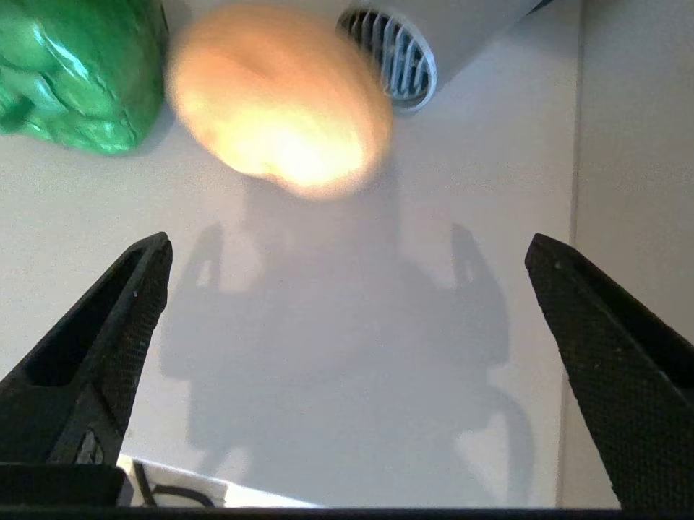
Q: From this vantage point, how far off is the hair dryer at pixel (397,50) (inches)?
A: Around 7.5 inches
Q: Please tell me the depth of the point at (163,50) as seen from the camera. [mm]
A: Around 200 millimeters
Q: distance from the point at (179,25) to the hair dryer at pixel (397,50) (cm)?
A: Around 11.4 centimeters
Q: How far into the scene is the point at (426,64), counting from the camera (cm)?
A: Around 18.9 centimeters
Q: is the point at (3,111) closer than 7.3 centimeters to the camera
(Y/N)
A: N
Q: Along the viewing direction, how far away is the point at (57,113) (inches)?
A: Around 6.7 inches
